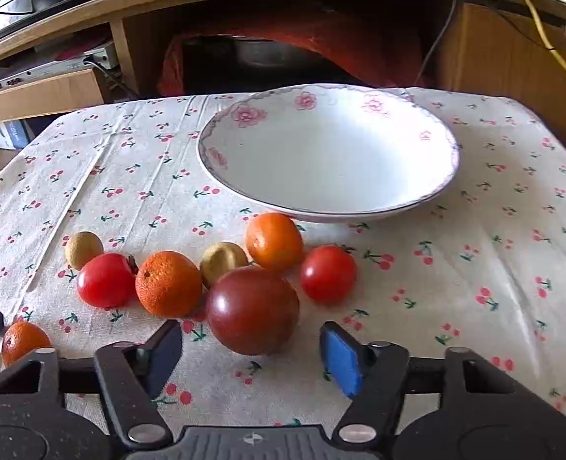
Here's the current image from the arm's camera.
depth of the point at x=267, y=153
27.2 cm.
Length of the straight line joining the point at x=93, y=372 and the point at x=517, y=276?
21.6 cm.
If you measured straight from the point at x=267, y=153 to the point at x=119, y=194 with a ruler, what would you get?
11.9 cm.
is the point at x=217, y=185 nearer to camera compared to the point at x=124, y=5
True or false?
True.
